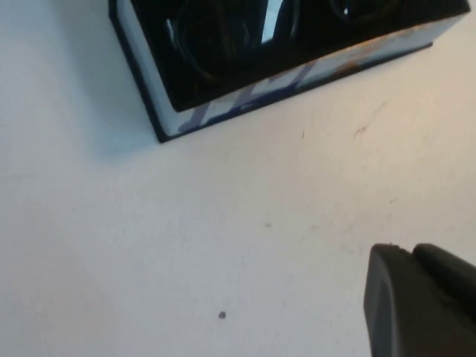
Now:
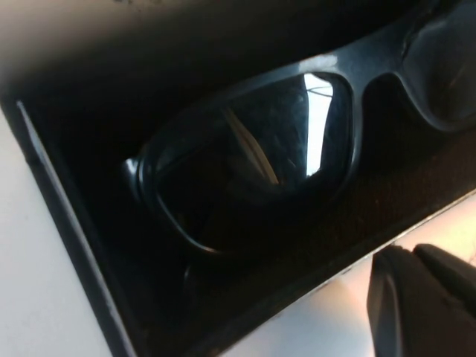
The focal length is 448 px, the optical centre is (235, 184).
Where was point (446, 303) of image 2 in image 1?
on the gripper
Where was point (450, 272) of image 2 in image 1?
on the gripper
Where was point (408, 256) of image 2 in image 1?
on the gripper
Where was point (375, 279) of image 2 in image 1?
on the gripper
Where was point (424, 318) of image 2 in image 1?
on the gripper
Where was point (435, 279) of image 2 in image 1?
on the gripper
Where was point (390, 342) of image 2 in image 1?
on the gripper
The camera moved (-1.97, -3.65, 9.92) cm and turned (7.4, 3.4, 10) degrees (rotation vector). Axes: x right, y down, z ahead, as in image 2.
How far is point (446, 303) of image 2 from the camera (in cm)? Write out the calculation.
Match in image 1: it moves with the camera, so can't triangulate
Depth ~ 8.3 cm
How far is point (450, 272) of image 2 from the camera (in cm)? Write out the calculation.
Match in image 1: it moves with the camera, so can't triangulate
Depth ~ 9.5 cm
